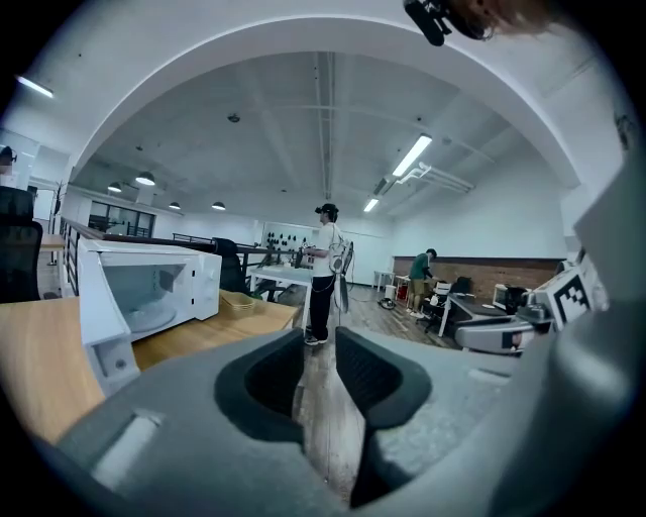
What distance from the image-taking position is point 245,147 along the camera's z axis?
2.951m

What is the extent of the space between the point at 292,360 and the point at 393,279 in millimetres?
5711

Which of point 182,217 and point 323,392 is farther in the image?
point 182,217

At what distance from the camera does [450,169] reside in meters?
2.339

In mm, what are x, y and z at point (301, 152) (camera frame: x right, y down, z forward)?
(-498, -2448, 3229)

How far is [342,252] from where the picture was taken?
1.642 meters

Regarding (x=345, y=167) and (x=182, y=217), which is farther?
(x=182, y=217)

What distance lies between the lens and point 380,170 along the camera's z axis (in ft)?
11.122

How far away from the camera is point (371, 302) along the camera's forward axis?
3.744m

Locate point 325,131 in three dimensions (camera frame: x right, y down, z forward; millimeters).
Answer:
(63, -2335, 2417)

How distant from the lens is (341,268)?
1629 mm

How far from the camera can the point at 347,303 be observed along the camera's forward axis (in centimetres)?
167.7

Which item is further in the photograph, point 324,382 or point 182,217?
point 182,217

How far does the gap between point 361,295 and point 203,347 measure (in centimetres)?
433.3

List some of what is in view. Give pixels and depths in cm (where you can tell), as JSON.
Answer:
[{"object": "plate", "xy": [147, 317]}, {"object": "microwave", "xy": [151, 287]}, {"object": "person", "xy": [326, 272], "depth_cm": 164.1}]

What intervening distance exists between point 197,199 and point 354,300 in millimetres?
6850

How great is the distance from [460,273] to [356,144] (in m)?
3.436

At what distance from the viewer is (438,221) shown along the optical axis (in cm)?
341.1
